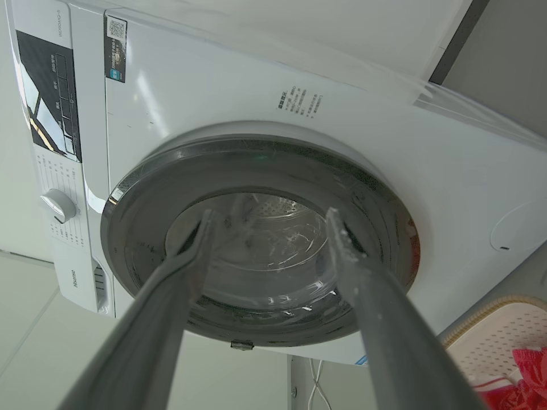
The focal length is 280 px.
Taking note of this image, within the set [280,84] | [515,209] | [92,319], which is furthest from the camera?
[92,319]

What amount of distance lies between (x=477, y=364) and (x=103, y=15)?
75.6cm

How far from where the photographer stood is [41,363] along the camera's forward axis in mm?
1037

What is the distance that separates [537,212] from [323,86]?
0.40 metres

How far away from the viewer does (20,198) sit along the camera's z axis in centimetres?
118.8

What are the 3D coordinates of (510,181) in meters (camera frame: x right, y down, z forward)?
(0.343, -0.034, 0.404)

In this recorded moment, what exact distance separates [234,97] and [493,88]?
702 millimetres

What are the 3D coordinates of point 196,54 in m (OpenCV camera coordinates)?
(-0.086, -0.169, 0.308)

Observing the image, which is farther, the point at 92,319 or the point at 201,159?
the point at 92,319

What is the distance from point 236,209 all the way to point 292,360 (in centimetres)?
135.2

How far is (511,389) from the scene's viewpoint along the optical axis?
0.46 meters

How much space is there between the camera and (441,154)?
14.84 inches

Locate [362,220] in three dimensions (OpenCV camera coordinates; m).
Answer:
(0.121, 0.020, 0.383)

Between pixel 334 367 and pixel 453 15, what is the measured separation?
50.46 inches

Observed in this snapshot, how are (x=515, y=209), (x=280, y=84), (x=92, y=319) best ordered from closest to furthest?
(x=280, y=84) < (x=515, y=209) < (x=92, y=319)

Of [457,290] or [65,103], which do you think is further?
[457,290]

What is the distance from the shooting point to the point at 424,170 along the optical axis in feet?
1.28

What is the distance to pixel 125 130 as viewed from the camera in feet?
1.21

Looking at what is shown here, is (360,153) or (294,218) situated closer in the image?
(360,153)

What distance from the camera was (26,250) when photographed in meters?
1.41

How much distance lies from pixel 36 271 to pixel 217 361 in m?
0.99

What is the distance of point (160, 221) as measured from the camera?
0.41 metres

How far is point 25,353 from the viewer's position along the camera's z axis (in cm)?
104.5
